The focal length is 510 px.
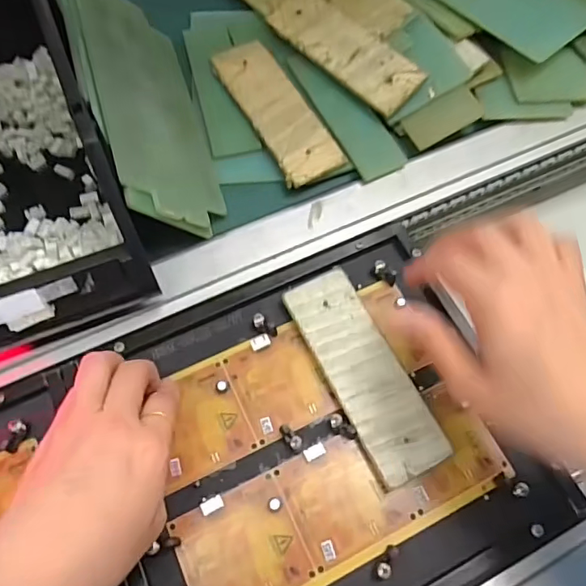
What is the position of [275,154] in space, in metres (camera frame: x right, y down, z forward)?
(-0.014, -0.111, 0.407)

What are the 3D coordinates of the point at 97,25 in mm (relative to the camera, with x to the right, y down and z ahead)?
(-144, -197, 373)

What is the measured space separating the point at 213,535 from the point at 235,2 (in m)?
0.445

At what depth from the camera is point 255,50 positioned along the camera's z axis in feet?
1.451

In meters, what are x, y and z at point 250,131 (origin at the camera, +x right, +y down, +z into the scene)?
(-0.036, -0.135, 0.424)

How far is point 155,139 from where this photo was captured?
36.8 centimetres

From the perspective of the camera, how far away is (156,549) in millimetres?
300

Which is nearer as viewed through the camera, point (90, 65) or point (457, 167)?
point (90, 65)

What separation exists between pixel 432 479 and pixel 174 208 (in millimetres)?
250

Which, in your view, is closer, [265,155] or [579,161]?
[265,155]

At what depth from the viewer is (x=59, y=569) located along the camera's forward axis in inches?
8.64

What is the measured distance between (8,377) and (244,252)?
183 mm

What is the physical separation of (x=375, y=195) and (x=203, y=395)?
20.5 centimetres

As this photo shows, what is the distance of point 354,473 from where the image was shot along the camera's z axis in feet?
1.075

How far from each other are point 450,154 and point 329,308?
0.181 m

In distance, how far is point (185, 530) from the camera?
311mm

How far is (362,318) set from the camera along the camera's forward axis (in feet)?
1.182

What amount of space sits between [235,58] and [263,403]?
29.4 cm

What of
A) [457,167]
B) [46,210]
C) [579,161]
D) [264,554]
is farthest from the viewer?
[579,161]

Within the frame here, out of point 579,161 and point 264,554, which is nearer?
point 264,554

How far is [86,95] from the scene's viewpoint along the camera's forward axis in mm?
342

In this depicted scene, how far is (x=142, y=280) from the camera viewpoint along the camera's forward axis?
1.081ft

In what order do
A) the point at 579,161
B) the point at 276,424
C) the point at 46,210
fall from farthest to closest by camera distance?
the point at 579,161 > the point at 46,210 > the point at 276,424
